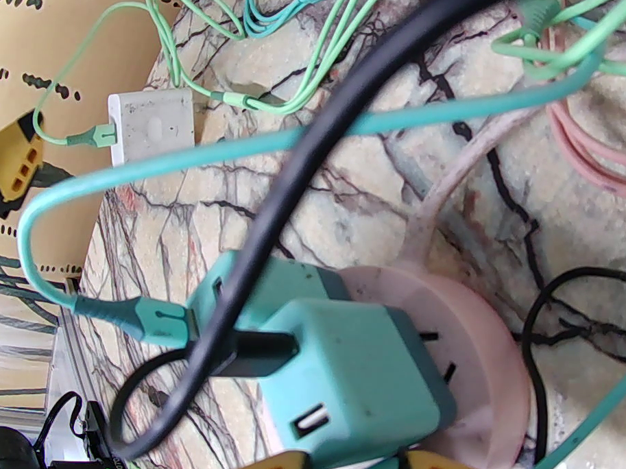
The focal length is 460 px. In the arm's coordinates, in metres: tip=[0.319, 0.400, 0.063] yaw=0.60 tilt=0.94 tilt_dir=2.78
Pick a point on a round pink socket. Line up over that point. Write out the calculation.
Round pink socket: pixel (478, 358)
Going straight down, the gripper lands at: (371, 435)
Offset right in the image ≈ 0.008 m
Offset up in the image ≈ 0.013 m
Image right, in the arm's axes = (cos(yaw), sin(yaw)) = (cos(0.60), sin(0.60)) = (0.825, 0.565)
Image up, in the arm's axes = (-sin(yaw), cos(yaw)) = (-0.565, 0.825)
Move = offset right × image right + offset up × image up = 0.008 × (0.825, 0.565) + 0.013 × (-0.565, 0.825) = (-0.001, 0.015) m
Goal = tip + move = (0.319, 0.400) + (-0.001, 0.015) = (0.318, 0.415) m
Length of the move = √((-0.001)² + 0.015²) = 0.015 m
Lined up already (within 0.02 m)? 0.015 < 0.02, so yes
